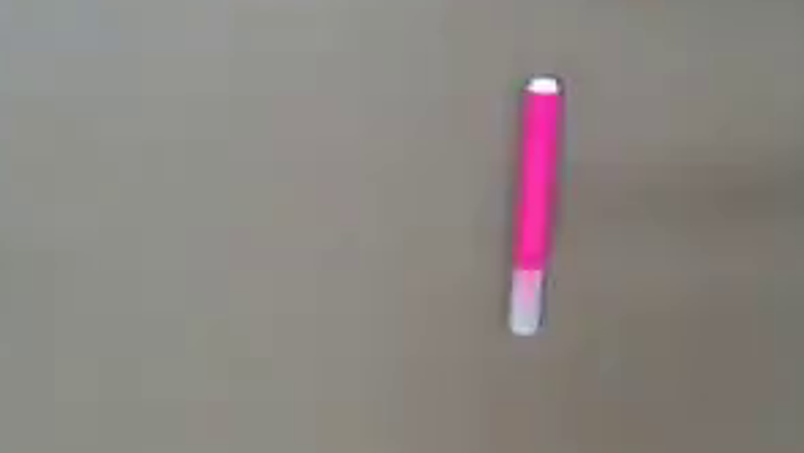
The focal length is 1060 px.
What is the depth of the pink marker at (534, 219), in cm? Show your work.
Physical size ≈ 13.4 cm
Edges: (527, 335), (544, 79)
Apparent size = sqrt((544 - 527)^2 + (335 - 79)^2) = 257 px
Distance from the camera = focal length * physical size / apparent size = 1060 * 13.4 / 257 = 55.3 cm
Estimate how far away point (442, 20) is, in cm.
51.9
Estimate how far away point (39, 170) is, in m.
0.542
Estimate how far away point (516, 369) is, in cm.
57.3
